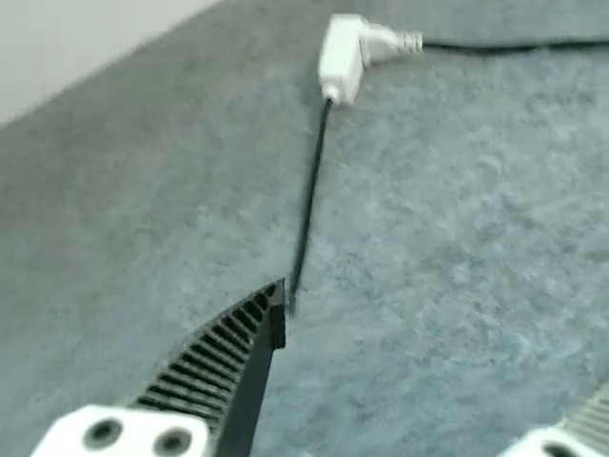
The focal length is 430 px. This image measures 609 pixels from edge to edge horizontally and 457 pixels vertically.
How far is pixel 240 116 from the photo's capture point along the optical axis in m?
0.256

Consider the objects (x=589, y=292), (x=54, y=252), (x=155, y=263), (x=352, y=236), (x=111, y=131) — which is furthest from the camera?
(x=111, y=131)

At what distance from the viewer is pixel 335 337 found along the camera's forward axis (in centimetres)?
19.4

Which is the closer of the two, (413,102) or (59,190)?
(413,102)

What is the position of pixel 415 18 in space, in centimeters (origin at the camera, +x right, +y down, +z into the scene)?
(6.3, -11.8, 24.3)

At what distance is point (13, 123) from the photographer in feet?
1.041

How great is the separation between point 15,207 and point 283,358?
214mm

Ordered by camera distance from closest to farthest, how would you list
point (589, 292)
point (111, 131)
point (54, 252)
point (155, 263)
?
1. point (589, 292)
2. point (155, 263)
3. point (54, 252)
4. point (111, 131)

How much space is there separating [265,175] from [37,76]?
8.75 inches

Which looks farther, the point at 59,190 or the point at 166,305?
the point at 59,190

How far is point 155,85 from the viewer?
28.7 cm

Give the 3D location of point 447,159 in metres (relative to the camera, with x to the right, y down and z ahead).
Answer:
(0.069, -0.033, 0.208)

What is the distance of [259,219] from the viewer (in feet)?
0.743

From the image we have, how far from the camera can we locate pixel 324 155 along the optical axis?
22.8cm

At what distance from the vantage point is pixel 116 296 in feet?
0.773

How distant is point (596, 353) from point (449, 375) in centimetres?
5.5

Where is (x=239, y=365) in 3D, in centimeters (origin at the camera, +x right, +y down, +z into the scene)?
(-1.4, 3.1, 9.6)

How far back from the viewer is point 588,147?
19.1 cm

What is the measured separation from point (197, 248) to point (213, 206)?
2.5 cm

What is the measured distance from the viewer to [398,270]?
196 mm

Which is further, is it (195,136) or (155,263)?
(195,136)

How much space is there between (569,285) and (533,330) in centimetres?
2.4

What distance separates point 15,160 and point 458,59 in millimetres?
295
